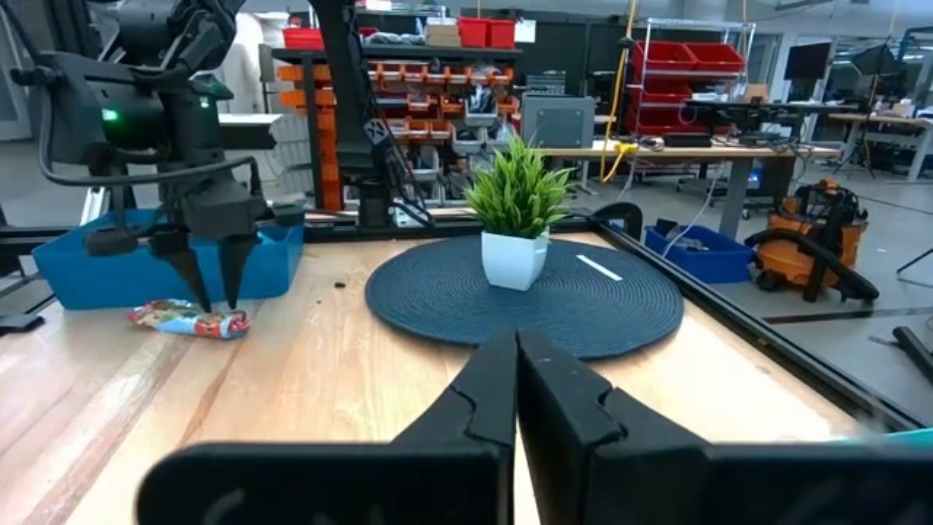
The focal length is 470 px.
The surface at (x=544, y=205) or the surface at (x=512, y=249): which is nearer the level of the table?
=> surface at (x=512, y=249)
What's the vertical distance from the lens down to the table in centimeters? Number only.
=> 24.6
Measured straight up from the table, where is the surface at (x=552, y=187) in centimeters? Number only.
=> 12.2
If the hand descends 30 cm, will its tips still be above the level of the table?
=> nope
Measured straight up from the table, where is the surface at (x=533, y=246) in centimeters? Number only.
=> 5.7
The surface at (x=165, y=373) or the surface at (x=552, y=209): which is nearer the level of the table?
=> surface at (x=165, y=373)
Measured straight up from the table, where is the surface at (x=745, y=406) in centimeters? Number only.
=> 0.0
